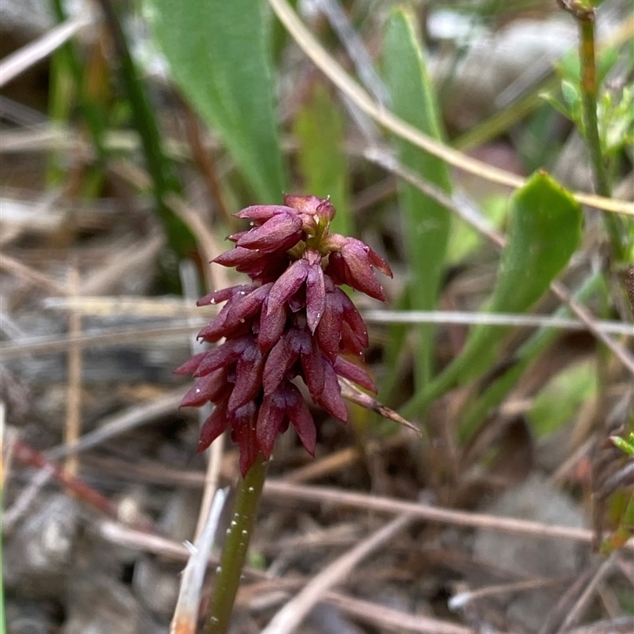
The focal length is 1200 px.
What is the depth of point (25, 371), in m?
0.140
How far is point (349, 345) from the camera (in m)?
0.089
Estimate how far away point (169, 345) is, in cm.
14.5
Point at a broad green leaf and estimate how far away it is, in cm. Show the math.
Pixel: (422, 163)
Edges: (406, 11), (428, 379)
Apparent span = sqrt((428 - 406)^2 + (379 - 11)^2) = 369 px
Actual span: about 3.9 cm
Distance from the camera = focal length * actual span / apparent span = 1200 * 3.9 / 369 = 12.7 cm
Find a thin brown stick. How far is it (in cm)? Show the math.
Pixel: (74, 379)
Edges: (72, 474), (75, 261)
Apparent span = sqrt((75 - 72)^2 + (474 - 261)^2) = 213 px
Actual span: about 2.5 cm
Distance from the camera = focal length * actual span / apparent span = 1200 * 2.5 / 213 = 14.1 cm
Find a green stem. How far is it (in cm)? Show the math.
Pixel: (593, 127)
Edges: (581, 13), (616, 258)
Apparent span = sqrt((616 - 581)^2 + (258 - 13)^2) = 247 px
Actual span: about 2.1 cm
Distance from the camera = focal length * actual span / apparent span = 1200 * 2.1 / 247 = 10.2 cm
